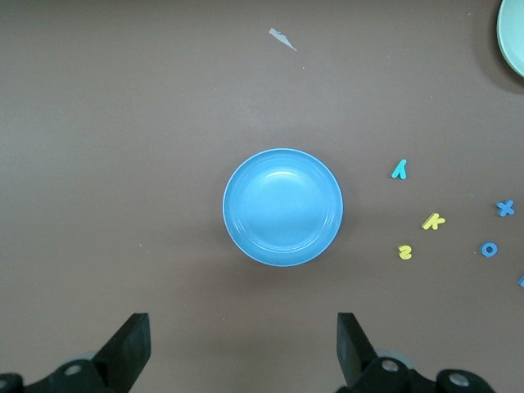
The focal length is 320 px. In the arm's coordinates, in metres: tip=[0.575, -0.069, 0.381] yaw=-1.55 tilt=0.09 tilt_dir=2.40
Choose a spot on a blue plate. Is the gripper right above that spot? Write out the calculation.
Blue plate: pixel (282, 196)
Spot straight below the gripper: (272, 201)
Error right in the image: about 0.017 m
Error up in the image: about 0.009 m
Image right, in the arm's axes = (cos(yaw), sin(yaw)) = (cos(-1.55), sin(-1.55)) = (0.021, -1.000)
Image up, in the arm's axes = (-sin(yaw), cos(yaw)) = (1.000, 0.021)
Move = error right * image right + error up * image up = 0.017 * (0.021, -1.000) + 0.009 * (1.000, 0.021) = (0.009, -0.017) m
Goal = tip + move = (0.575, -0.069) + (0.009, -0.017) = (0.584, -0.086) m
Length of the move = sqrt(0.009^2 + (-0.017)^2) = 0.019 m
Lined up (within 0.02 m)? 0.019 < 0.02, so yes
